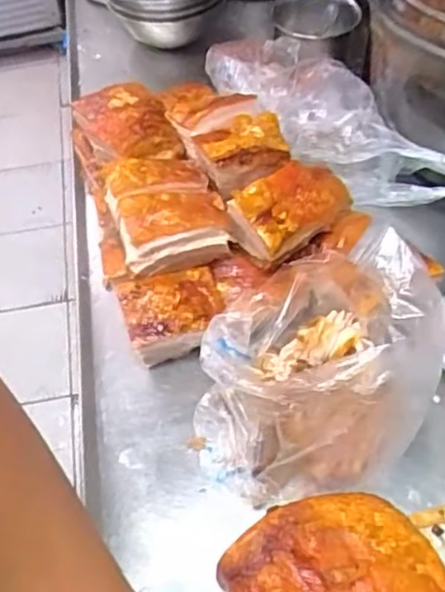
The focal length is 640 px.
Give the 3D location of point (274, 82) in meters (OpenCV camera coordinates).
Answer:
(0.064, -0.264, 0.788)

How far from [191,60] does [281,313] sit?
0.51 m

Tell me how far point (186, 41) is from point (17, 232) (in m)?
1.17

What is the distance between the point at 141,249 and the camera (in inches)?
22.65

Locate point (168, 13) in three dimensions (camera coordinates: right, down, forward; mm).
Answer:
(-74, -392, 884)

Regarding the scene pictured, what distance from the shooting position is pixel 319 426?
0.50 m

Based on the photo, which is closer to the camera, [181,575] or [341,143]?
[181,575]

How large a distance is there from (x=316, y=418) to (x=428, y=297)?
12.8 centimetres

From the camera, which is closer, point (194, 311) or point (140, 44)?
point (194, 311)

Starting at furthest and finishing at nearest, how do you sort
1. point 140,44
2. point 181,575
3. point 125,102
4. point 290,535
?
point 140,44, point 125,102, point 181,575, point 290,535

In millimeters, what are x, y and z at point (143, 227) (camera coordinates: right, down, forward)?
(-73, -63, 584)

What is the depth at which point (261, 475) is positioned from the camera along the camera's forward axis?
525mm

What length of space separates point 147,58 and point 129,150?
37.6 centimetres

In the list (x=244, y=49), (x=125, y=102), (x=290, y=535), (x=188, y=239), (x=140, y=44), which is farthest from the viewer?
(x=140, y=44)

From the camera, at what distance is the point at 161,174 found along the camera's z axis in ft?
2.04

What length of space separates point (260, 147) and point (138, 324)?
21.8cm

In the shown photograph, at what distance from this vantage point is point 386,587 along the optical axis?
42.0 cm

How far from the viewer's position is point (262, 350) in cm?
58.9

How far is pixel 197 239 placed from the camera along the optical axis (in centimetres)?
58.7

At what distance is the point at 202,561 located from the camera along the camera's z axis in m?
0.51

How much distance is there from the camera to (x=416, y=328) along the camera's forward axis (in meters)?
0.45

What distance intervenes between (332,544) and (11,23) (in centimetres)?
253.9

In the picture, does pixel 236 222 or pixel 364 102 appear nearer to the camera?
pixel 236 222
